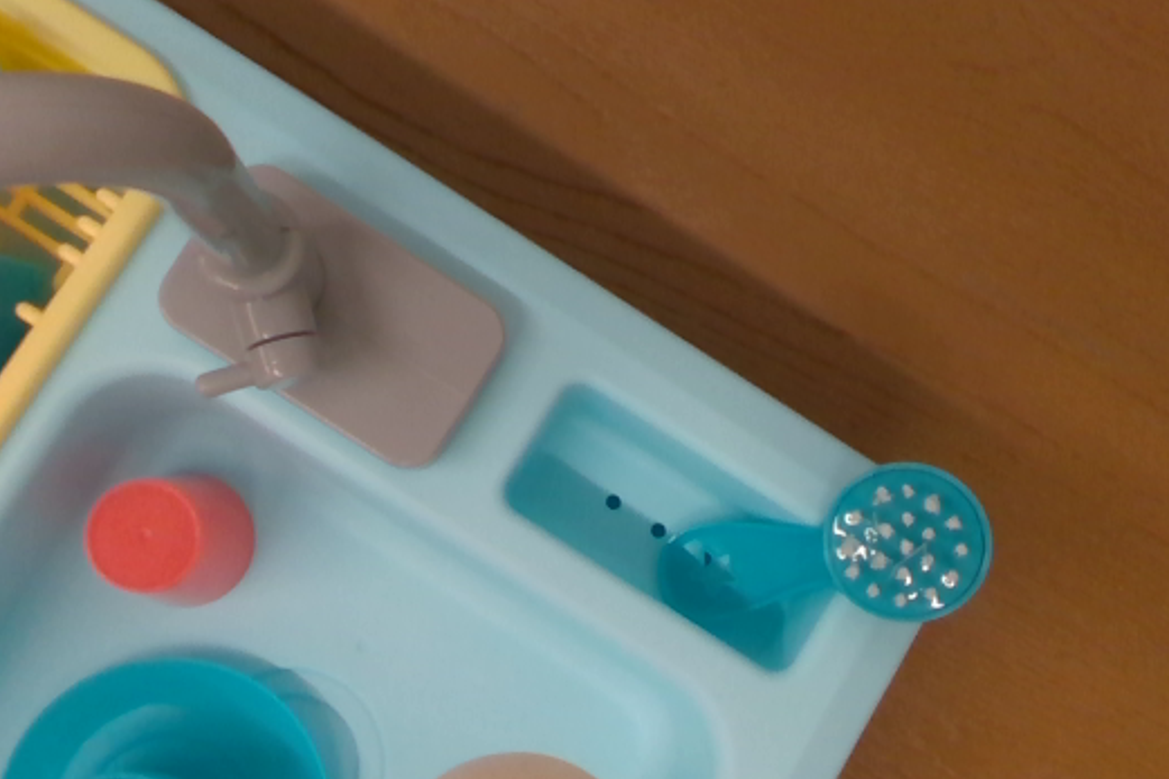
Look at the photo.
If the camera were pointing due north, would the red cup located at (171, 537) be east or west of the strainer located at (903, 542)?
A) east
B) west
B
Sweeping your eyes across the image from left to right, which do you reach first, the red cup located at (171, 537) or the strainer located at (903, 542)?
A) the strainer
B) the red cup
B
